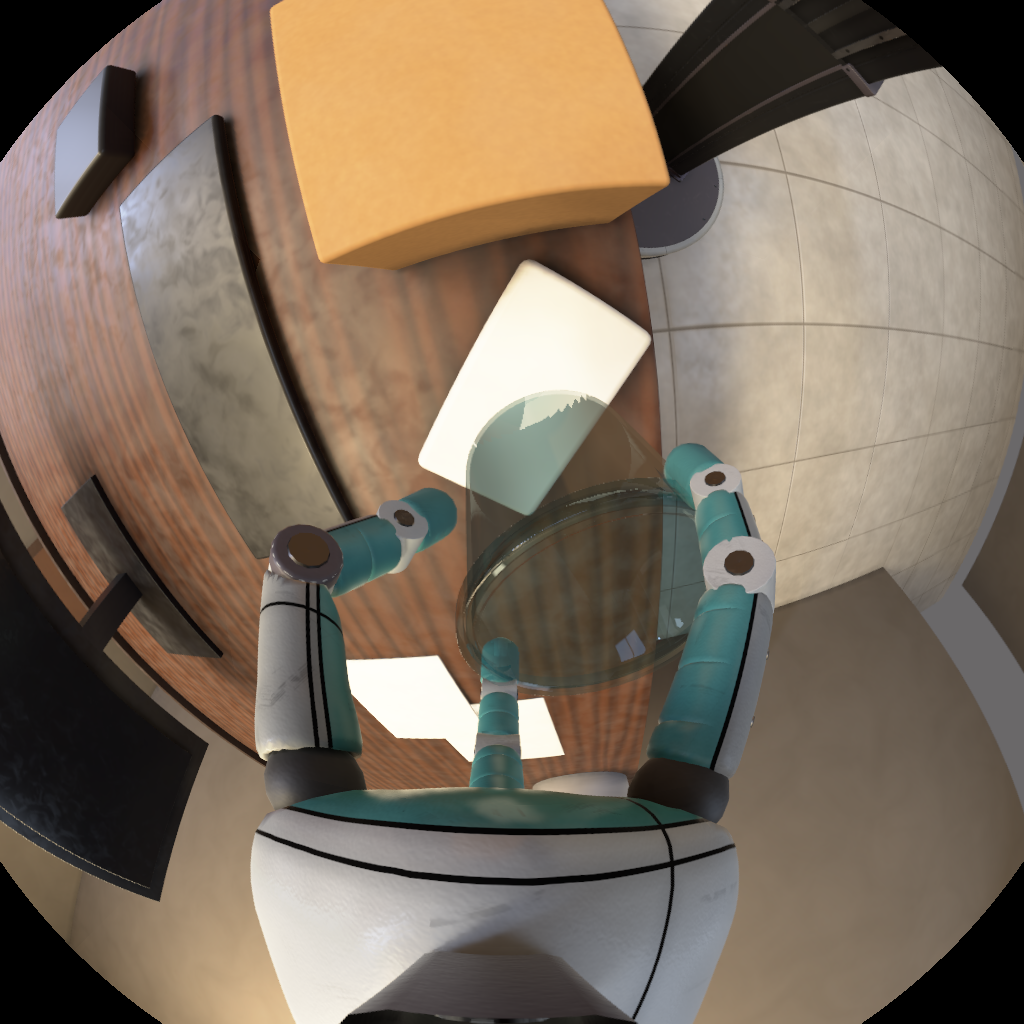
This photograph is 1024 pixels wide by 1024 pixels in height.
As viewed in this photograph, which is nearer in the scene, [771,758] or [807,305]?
[807,305]

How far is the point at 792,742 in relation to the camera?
117.3cm

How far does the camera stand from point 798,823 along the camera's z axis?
84.8 cm

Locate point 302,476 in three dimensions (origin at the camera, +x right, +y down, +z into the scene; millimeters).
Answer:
(-211, -36, 334)

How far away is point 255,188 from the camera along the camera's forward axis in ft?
0.614

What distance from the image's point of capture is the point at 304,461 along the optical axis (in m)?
0.325

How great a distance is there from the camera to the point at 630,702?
611mm

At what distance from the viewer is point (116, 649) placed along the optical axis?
1.887 meters

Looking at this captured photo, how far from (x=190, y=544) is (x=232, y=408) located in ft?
0.925

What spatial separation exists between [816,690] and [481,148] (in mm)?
2275

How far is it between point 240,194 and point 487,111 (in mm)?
275

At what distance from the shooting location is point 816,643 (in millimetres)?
1530

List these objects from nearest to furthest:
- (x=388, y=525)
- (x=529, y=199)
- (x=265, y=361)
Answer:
(x=388, y=525)
(x=529, y=199)
(x=265, y=361)

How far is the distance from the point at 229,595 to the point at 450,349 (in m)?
0.516

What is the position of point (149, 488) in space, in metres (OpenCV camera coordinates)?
(-0.525, -0.034, 0.359)

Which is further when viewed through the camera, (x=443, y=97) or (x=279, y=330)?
(x=279, y=330)

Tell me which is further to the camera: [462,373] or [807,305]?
[807,305]

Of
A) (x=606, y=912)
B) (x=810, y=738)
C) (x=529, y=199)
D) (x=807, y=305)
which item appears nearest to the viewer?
(x=606, y=912)

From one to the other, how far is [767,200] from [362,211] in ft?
4.806

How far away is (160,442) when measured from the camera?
32.2cm

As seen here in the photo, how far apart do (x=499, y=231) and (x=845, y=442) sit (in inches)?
74.06

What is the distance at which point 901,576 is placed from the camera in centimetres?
177.6

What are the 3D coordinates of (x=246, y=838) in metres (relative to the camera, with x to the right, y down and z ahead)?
(-1.535, 1.887, 1.159)
